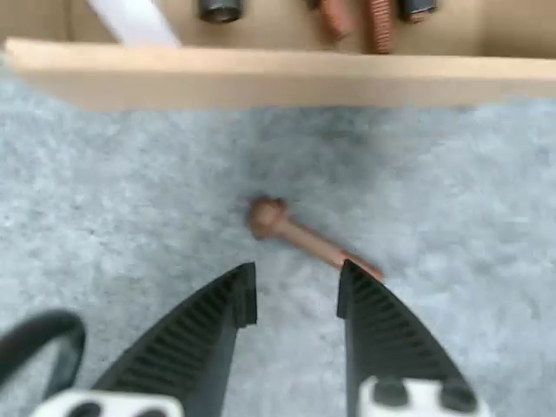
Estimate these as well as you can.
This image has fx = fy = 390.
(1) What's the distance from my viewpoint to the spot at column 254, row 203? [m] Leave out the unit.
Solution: 0.172
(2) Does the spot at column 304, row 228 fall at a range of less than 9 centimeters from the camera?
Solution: no
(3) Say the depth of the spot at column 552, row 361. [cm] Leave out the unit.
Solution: 23.8
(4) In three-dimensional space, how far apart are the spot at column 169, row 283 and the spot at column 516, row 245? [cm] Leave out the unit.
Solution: 18.5
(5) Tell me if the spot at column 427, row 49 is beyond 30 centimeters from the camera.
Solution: no
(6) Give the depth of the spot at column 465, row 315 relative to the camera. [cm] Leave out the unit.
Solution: 21.5
